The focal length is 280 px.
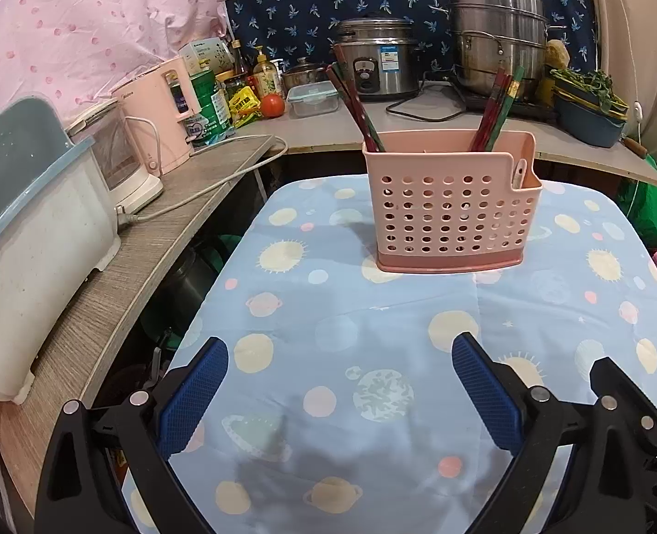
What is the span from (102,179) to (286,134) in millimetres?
435

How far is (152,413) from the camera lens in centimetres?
6.2

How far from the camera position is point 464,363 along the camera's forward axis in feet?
0.299

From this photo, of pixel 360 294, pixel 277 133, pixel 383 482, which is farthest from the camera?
pixel 277 133

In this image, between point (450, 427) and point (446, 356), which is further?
point (446, 356)

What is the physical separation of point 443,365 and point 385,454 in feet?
0.312

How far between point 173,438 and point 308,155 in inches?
23.43

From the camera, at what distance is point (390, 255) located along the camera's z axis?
312 mm

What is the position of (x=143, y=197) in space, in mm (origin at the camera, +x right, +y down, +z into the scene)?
(-335, -120, 423)

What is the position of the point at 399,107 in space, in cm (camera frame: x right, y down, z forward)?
(18.8, -42.5, 65.2)

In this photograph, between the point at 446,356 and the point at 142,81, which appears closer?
the point at 446,356

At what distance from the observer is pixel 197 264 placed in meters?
0.537

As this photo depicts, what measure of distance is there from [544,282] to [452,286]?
0.117 m

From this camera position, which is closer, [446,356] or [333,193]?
[446,356]

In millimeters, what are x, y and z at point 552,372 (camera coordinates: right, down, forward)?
(207, 102, 190)

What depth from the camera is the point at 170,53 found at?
2.072 ft

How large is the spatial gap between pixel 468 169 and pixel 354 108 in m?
0.119

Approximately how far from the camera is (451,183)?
229mm

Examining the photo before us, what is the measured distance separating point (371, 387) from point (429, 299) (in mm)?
112

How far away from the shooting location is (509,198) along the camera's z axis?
0.229m

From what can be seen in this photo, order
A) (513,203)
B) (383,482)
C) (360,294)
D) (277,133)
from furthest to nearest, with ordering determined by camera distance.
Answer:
(277,133) → (360,294) → (513,203) → (383,482)

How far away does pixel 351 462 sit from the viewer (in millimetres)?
190

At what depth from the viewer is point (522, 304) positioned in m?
0.248
